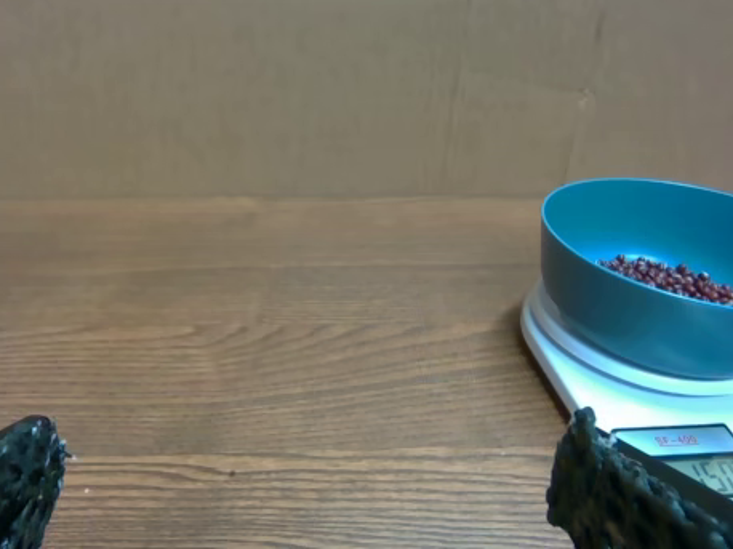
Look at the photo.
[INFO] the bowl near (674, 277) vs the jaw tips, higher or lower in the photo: higher
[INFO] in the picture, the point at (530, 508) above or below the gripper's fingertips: below
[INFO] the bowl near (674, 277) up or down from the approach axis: down
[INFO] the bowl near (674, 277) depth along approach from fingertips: 26 centimeters
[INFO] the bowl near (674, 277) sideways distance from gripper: 26 centimeters to the right
